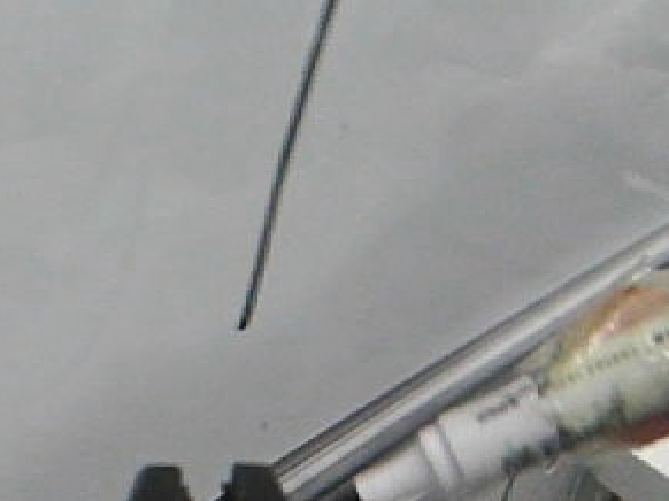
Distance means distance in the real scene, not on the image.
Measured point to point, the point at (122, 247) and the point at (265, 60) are 48mm apart.
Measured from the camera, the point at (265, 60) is 229mm away.
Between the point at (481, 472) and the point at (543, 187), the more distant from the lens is the point at (543, 187).
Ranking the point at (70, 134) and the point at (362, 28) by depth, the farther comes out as the point at (362, 28).
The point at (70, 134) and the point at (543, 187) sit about 195mm from each other.
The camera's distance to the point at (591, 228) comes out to 408mm.
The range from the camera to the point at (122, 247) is 223mm.
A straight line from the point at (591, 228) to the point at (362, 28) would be 185mm long.
